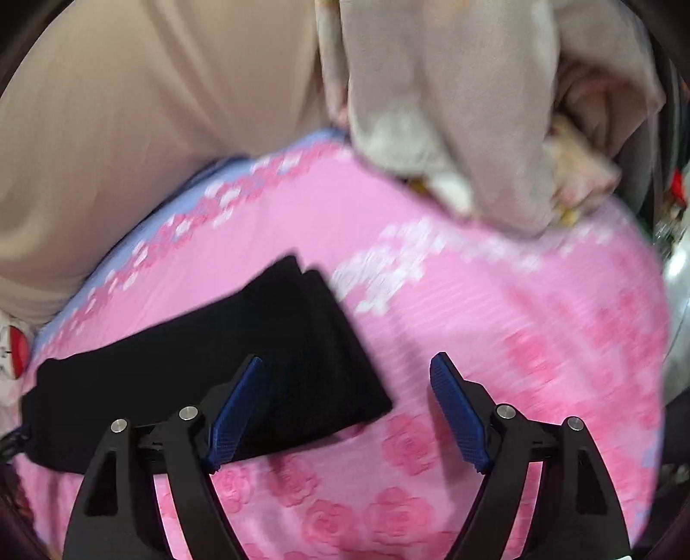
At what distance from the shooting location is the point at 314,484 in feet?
0.437

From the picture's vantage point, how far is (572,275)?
0.182 metres

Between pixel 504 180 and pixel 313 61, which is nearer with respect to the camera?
pixel 504 180

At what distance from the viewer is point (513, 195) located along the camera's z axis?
222 mm

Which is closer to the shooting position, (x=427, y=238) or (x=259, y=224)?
(x=427, y=238)

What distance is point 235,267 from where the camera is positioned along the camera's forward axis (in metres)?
0.288

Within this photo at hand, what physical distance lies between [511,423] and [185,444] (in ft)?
0.327

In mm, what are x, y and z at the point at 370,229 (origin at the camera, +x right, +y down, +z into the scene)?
(25, -62, 270)

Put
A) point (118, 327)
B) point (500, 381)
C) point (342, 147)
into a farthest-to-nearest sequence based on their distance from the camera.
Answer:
point (342, 147), point (118, 327), point (500, 381)

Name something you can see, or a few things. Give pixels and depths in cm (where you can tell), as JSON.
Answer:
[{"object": "crumpled beige floral quilt", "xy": [474, 120], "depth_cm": 20.2}, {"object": "pants", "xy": [276, 344]}]

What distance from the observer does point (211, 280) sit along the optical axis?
285 mm

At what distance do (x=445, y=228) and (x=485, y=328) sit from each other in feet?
0.382

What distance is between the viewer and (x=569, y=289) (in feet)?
0.575

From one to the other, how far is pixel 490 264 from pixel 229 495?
279mm

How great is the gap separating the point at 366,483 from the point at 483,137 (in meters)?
0.302

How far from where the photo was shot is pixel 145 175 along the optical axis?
348 millimetres

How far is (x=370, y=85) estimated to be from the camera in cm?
26.2

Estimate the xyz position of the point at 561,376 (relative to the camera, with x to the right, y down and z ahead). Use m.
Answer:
(0.150, 0.060, 0.136)
